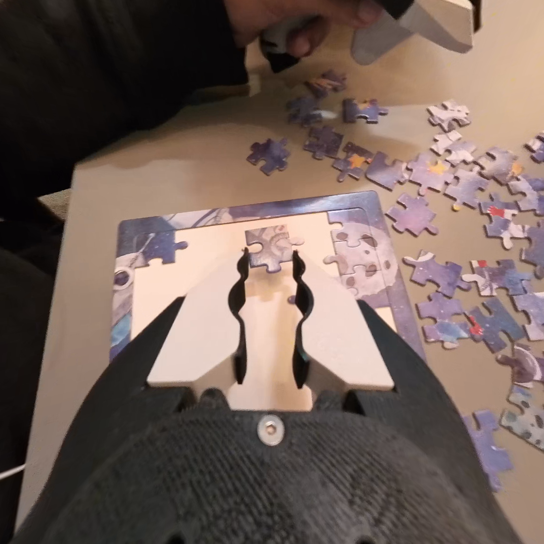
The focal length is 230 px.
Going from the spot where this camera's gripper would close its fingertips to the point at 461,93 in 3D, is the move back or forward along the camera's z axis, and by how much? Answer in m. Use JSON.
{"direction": "forward", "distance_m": 0.068}

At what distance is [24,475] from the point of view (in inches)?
5.56

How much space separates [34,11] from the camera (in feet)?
0.508

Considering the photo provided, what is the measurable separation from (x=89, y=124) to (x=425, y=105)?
11.87 inches

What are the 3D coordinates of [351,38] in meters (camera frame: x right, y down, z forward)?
(0.085, -0.251, 0.245)

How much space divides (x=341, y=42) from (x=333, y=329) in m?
0.316

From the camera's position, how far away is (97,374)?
156 mm

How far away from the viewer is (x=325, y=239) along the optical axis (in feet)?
0.597

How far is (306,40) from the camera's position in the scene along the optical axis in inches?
7.11

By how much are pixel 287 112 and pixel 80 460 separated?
0.863ft

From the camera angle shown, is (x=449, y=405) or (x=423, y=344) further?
(x=423, y=344)

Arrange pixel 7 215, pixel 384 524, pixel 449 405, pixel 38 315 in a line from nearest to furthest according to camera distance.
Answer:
pixel 384 524 < pixel 449 405 < pixel 38 315 < pixel 7 215

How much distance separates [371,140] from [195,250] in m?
0.184

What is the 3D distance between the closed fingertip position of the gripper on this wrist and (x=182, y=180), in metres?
0.112

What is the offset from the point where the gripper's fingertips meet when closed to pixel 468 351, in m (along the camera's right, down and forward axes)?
(0.135, 0.069, 0.004)

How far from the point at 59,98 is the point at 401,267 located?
291mm

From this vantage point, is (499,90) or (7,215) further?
(7,215)

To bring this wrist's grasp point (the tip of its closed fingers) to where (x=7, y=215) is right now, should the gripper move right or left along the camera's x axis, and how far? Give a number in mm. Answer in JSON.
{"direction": "left", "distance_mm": 321}

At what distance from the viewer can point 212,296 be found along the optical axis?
0.309ft

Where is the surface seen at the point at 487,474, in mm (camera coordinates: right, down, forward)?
(129, 121, 136)

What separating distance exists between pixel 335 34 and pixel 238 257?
0.960 feet

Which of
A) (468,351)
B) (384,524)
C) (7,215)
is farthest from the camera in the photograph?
(7,215)

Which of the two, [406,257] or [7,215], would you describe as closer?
[406,257]

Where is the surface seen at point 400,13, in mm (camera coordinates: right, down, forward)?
(76, -153, 135)

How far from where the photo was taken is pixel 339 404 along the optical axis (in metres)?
0.058

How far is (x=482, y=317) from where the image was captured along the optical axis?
6.38 inches

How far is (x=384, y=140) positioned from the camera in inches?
8.14
